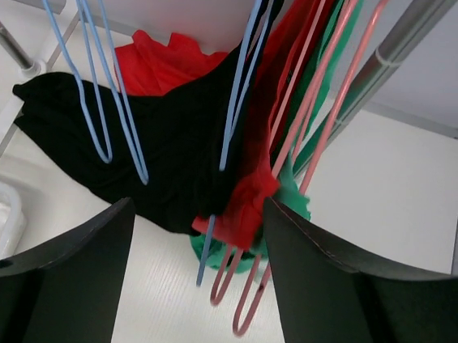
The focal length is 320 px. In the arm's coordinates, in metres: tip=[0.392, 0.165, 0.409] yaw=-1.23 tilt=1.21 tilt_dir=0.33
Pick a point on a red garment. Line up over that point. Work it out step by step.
Red garment: pixel (237, 225)
Going straight down, the gripper lands at: (196, 254)
Gap right in the picture ≈ 0.027 m
Gap up in the picture ≈ 0.000 m
Picture right, in the arm's axes = (cos(yaw), sin(yaw)) = (cos(-1.23), sin(-1.23)) = (0.334, -0.942)
Picture up, in the arm's axes = (-sin(yaw), cos(yaw)) = (0.942, 0.334)
Move = gap right * picture right + gap up * picture up = 0.027 * (0.334, -0.942) + 0.000 * (0.942, 0.334) = (0.009, -0.025) m
New position = tip + move = (0.392, 0.165) + (0.009, -0.025) = (0.401, 0.140) m
Length of the move = sqrt(0.009^2 + (-0.025)^2) = 0.027 m
Lined up before moving (within 0.02 m)? 0.027 >= 0.02, so no
